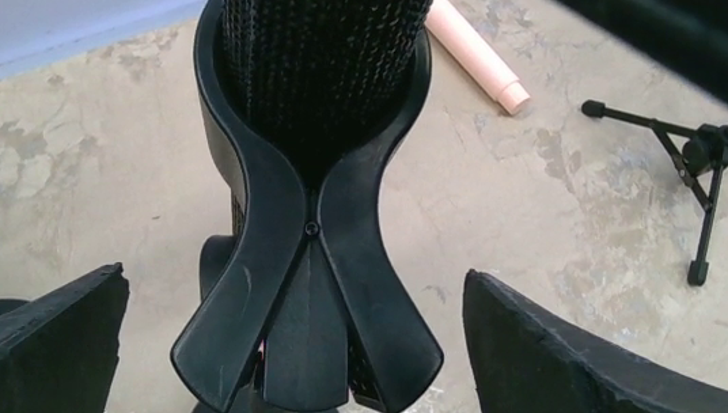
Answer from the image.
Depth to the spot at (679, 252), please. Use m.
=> 0.534 meters
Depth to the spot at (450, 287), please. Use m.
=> 0.475 meters
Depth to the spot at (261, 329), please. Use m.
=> 0.104 meters
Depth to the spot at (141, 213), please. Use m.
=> 0.459 meters
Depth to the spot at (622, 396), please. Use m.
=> 0.078 meters
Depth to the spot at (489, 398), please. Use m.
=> 0.127 meters
